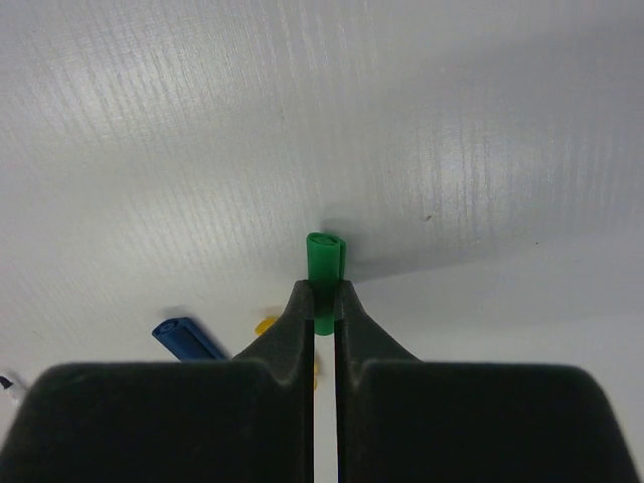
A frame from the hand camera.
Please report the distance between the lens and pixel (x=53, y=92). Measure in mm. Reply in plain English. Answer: The camera sees pixel (x=53, y=92) at a depth of 121 millimetres.
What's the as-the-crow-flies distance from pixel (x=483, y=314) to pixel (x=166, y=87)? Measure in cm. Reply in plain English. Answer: Between pixel (x=483, y=314) and pixel (x=166, y=87), the distance is 14.0 centimetres.
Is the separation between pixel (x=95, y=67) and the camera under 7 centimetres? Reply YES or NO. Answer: NO
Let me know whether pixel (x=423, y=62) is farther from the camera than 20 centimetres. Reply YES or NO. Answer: NO
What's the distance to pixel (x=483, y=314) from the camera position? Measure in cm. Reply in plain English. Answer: The distance from the camera to pixel (x=483, y=314) is 15.8 centimetres.
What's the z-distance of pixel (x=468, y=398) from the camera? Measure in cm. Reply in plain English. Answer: The distance from the camera to pixel (x=468, y=398) is 3.3 centimetres.
